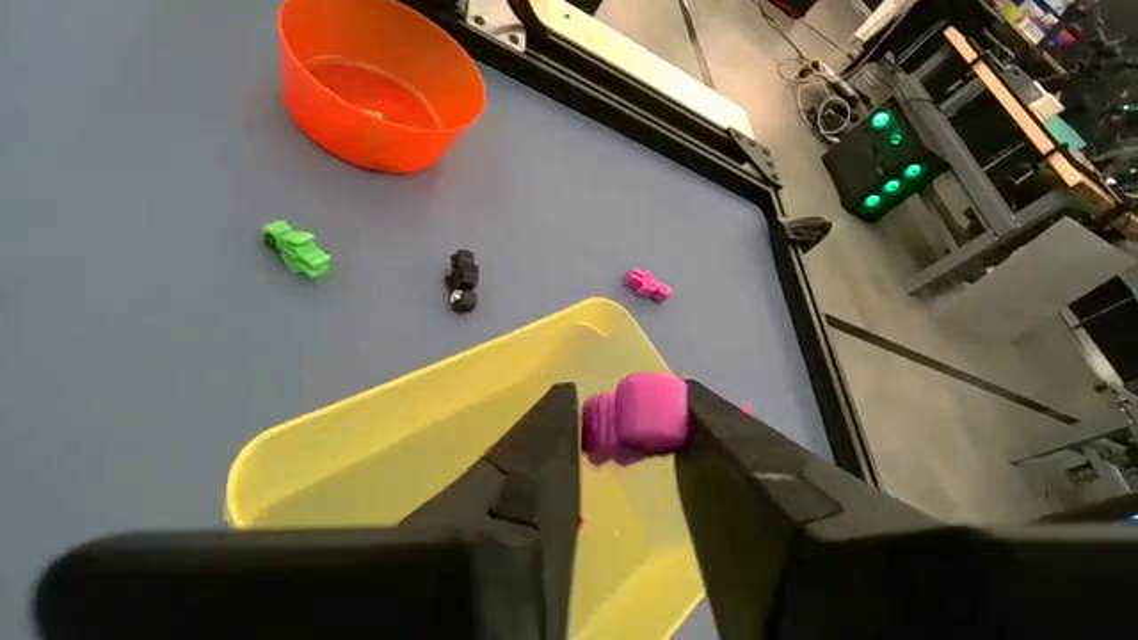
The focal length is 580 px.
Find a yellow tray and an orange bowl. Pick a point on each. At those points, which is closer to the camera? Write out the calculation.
Yellow tray: at (342, 470), depth ~ 23.5 cm
Orange bowl: at (381, 79), depth ~ 37.6 cm
Depths: 23.5 < 37.6
Closer to the camera: yellow tray
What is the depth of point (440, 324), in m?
0.303
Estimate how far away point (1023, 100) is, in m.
2.843
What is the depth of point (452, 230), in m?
0.343
